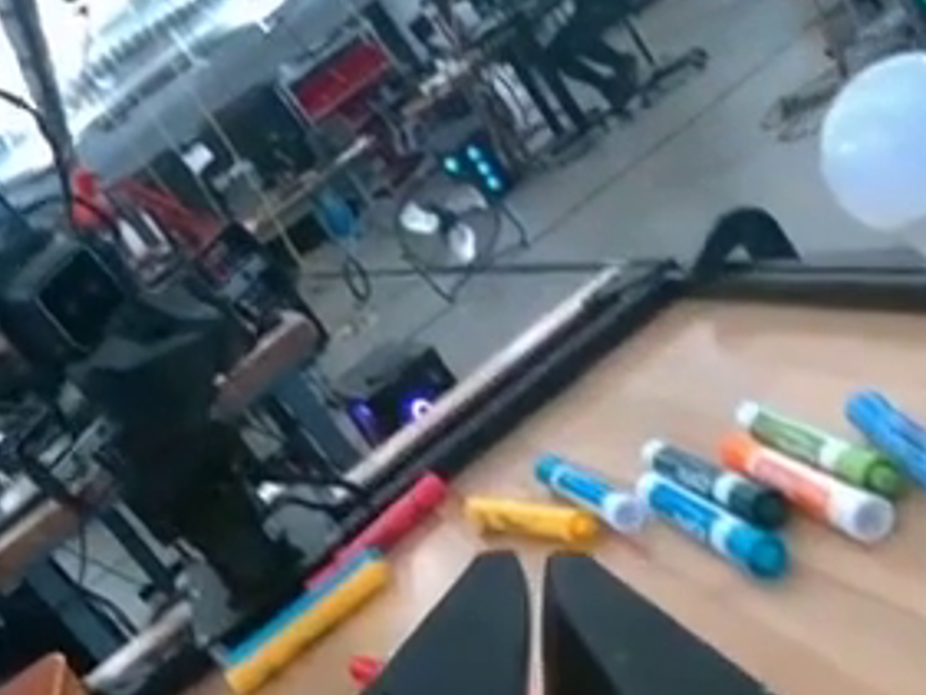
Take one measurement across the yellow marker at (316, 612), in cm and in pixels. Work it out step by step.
Real size ≈ 10.9 cm
Edge pixels: (228, 683), (382, 560)
Size in the image = √((382 - 228)² + (683 - 560)²) = 197 px
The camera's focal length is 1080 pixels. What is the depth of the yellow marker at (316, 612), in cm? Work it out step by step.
Depth = focal length · real size / size in the image = 1080 · 10.9 / 197 = 59.8 cm
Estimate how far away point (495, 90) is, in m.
4.39
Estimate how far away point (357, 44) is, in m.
4.25
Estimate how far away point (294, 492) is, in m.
0.74
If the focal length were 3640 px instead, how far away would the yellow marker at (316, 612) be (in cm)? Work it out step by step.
Depth = focal length · real size / size in the image = 3640 · 10.9 / 197 = 201.4 cm
